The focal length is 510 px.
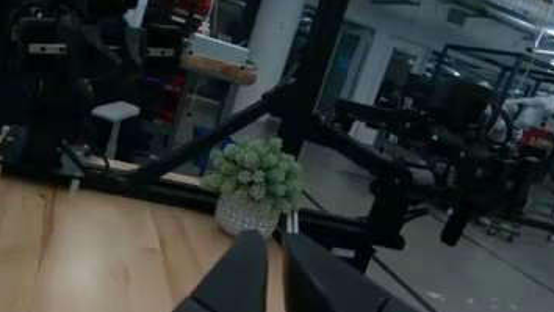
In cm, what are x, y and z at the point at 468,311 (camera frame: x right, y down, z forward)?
(115.4, 94.5, 316.9)

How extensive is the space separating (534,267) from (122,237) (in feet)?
15.647

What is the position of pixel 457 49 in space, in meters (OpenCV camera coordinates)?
(1.890, -1.122, 5.596)

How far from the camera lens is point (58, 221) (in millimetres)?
591

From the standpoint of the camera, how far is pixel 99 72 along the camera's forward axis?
53.8cm

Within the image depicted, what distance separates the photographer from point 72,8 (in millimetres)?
594

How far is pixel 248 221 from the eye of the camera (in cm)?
71.1

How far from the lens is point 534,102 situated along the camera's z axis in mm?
5261

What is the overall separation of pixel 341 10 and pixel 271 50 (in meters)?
4.802

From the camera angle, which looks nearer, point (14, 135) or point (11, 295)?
point (11, 295)

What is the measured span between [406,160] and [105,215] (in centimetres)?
51.6

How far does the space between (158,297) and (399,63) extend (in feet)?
17.388

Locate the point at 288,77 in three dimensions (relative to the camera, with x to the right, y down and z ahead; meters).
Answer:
(0.016, -0.121, 0.800)

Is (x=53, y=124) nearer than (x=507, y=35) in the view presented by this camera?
Yes

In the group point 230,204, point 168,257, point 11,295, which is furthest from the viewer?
point 230,204

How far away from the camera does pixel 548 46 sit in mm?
5628

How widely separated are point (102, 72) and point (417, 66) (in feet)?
17.440

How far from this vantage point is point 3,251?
48.6cm

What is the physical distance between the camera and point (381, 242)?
0.953 meters

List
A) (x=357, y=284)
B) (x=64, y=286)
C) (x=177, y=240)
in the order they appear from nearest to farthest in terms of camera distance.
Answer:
(x=357, y=284), (x=64, y=286), (x=177, y=240)

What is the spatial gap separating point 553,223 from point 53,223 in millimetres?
5606

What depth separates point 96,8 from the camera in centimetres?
56.9

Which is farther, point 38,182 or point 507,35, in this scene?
point 507,35
